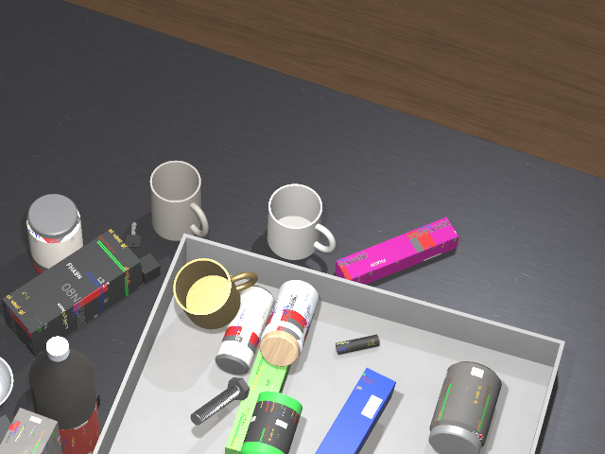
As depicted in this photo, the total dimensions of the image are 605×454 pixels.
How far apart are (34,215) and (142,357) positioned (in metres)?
0.270

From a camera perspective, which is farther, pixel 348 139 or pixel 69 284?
pixel 348 139

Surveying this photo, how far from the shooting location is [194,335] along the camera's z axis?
298.9 centimetres

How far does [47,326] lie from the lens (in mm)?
2921

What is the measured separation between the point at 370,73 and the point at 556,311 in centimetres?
113.8

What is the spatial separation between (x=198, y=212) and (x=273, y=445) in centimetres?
41.6

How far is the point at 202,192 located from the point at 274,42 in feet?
3.328

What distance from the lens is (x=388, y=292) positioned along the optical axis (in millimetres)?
2959

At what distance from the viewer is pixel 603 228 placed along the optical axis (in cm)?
312.8

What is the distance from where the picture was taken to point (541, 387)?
116.63 inches

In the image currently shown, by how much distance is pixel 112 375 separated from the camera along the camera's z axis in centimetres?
294.9

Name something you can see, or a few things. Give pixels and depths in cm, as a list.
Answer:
- key (133, 238): 308.1 cm
- battery (357, 344): 297.1 cm

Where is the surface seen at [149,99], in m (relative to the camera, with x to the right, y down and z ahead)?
(-0.251, -0.209, 3.234)

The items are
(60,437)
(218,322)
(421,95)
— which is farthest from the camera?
(421,95)

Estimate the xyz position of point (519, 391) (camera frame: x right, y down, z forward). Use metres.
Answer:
(0.327, 0.247, 2.957)

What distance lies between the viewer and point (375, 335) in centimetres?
298.2

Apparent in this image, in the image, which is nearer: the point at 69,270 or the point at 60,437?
the point at 60,437

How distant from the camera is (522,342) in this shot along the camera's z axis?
2952 millimetres
